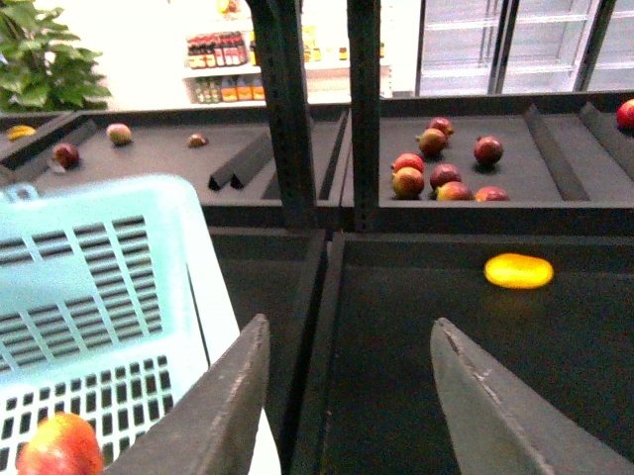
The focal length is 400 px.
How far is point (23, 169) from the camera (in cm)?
128.8
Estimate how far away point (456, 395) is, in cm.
7.9
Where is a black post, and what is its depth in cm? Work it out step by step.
Location: (362, 134)
Opposite edges: (352, 115), (378, 115)
Apparent size = 378 - 352 = 26 px
Physical size ~ 4.8 cm
Distance = focal length * physical size / apparent size = 400 * 4.8 / 26 = 73.8 cm
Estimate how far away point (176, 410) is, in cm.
7.0
